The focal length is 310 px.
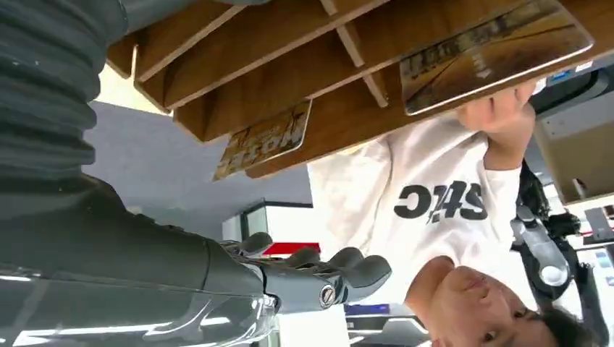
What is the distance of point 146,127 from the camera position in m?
1.69

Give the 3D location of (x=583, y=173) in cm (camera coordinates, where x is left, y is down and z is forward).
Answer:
(-171.0, -1.7, 191.7)

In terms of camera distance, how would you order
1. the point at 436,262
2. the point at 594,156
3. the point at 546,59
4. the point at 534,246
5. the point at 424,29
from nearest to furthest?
the point at 546,59, the point at 424,29, the point at 436,262, the point at 534,246, the point at 594,156

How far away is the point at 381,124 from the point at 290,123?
0.05 m

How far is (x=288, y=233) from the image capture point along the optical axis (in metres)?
3.67

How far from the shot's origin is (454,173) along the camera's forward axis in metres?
0.58

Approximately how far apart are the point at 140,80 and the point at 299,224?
12.100 feet

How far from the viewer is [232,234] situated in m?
3.95

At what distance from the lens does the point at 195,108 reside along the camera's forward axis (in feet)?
0.60

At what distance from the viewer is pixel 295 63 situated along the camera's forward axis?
0.16 m

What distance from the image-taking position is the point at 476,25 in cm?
11.7

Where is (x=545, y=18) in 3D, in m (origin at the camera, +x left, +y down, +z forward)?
(-0.076, -0.051, 0.099)

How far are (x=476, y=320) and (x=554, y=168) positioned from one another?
2.07 metres

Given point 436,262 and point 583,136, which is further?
point 583,136

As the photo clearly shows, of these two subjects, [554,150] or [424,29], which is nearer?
[424,29]

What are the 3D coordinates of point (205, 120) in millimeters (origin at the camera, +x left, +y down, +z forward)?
(60, -33, 186)

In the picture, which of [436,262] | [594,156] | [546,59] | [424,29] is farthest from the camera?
[594,156]

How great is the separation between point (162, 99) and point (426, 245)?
0.51m

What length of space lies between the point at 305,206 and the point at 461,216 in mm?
3362

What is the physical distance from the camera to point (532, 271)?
1413mm

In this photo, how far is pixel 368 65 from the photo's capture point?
0.14 meters

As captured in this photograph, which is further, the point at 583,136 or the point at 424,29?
the point at 583,136

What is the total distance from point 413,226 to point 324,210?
0.504ft
